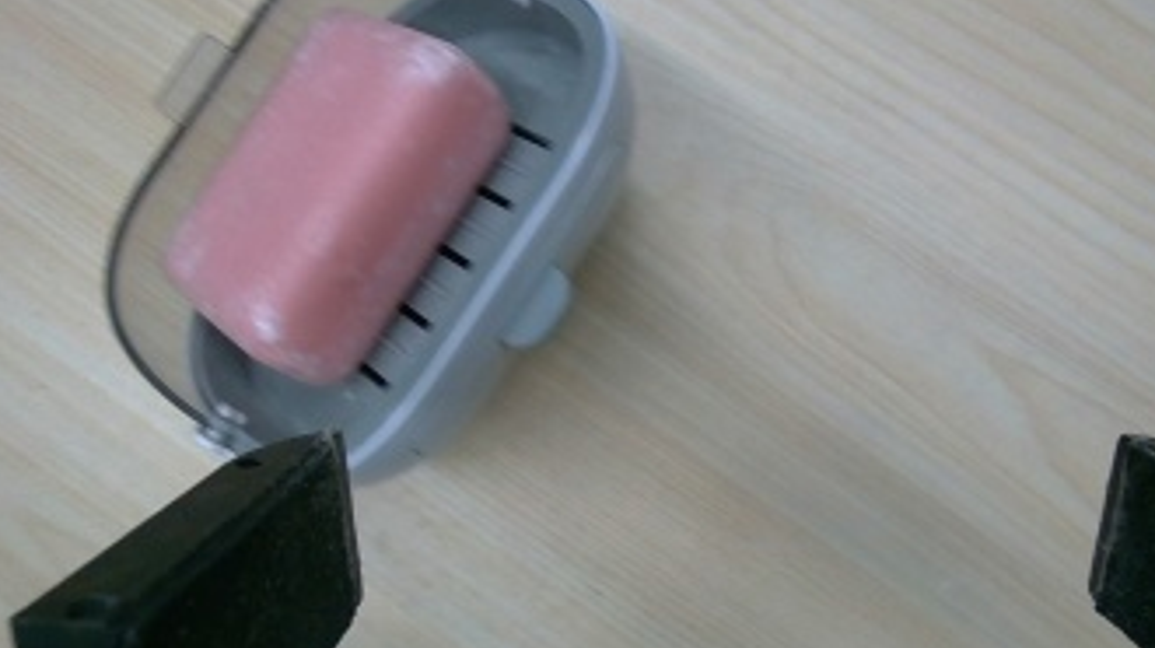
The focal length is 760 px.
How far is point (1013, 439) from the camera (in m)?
0.21
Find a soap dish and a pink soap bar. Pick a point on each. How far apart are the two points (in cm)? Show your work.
Soap dish: at (484, 306), depth ≈ 16.4 cm
Pink soap bar: at (330, 204), depth ≈ 16.1 cm
Offset in the image plane ≈ 3.9 cm
Depth offset = 16.4 − 16.1 = 0.3 cm
Straight-line distance = √(offset in the image plane² + depth offset²) = √(3.9² + 0.3²) = 3.9 cm
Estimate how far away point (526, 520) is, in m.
0.21
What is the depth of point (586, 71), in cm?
17.0
